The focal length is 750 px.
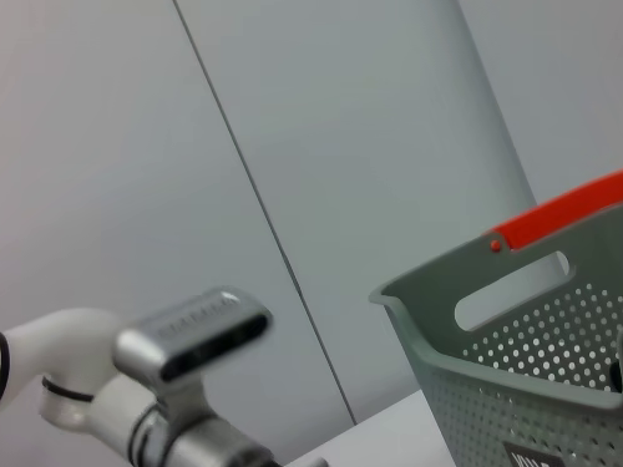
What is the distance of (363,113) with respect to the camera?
93.7 cm

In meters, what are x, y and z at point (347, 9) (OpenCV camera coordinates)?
(0.044, -0.278, 0.929)

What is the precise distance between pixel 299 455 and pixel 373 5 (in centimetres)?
56.0

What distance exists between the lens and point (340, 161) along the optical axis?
0.93 m

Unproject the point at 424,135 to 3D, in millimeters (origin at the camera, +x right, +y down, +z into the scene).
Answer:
(145, -126, 960)

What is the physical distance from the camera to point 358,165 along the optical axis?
3.075 feet

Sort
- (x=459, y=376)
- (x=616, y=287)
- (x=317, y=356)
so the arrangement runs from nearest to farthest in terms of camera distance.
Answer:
(x=459, y=376) < (x=616, y=287) < (x=317, y=356)

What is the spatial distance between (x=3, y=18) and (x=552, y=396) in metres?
0.72

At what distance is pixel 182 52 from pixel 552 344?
20.92 inches

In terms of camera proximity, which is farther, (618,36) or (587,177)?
(587,177)

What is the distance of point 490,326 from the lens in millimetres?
585

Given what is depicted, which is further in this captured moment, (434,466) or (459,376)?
(434,466)

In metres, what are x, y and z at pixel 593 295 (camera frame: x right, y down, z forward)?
(0.228, 0.050, 0.604)

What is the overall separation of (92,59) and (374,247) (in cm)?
39.5

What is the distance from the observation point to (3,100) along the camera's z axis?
32.51 inches

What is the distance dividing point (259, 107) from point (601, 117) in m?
0.39

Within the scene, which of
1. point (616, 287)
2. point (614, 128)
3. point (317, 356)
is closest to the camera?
point (616, 287)

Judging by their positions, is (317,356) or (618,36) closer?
(618,36)

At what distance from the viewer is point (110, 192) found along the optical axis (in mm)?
857

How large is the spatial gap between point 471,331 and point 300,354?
1.229ft

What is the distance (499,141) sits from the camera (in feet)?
3.23

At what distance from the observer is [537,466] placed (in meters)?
0.38

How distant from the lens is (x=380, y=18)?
941 millimetres
